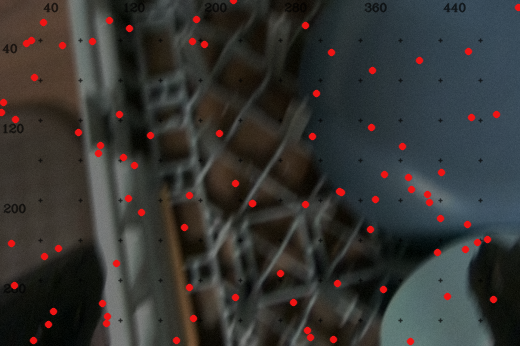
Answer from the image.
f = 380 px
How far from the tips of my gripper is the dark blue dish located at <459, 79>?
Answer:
I'd put it at 6.3 in.
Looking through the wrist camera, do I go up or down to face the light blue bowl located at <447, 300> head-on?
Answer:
Down in the wrist-cam view.
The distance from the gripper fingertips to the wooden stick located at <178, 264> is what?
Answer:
approx 7.1 in
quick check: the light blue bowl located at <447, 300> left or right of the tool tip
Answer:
right
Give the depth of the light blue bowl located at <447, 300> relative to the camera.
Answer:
About 7.2 in.
